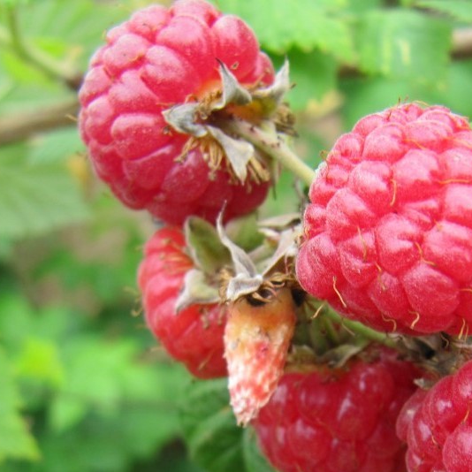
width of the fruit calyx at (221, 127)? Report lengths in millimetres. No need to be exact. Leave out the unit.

11

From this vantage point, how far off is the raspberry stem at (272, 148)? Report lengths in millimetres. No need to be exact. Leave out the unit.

99

